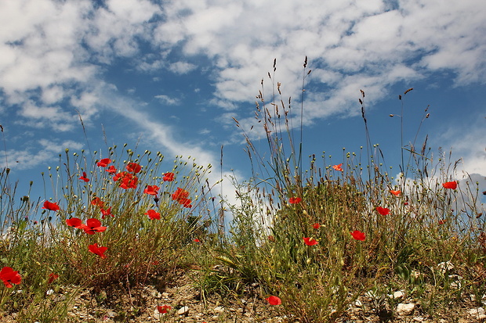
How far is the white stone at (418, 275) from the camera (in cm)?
285.2
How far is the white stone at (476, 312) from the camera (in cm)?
251.8
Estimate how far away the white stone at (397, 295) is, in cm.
267.2
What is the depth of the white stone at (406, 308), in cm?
251.4
